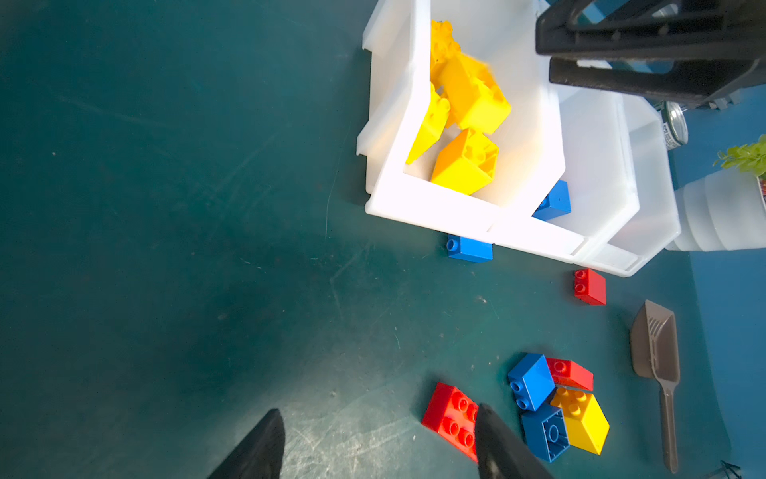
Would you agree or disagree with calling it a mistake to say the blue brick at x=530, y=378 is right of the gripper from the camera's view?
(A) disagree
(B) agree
A
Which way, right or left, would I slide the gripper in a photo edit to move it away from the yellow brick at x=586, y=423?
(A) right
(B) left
B
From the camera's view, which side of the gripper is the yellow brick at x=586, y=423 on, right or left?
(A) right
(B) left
A
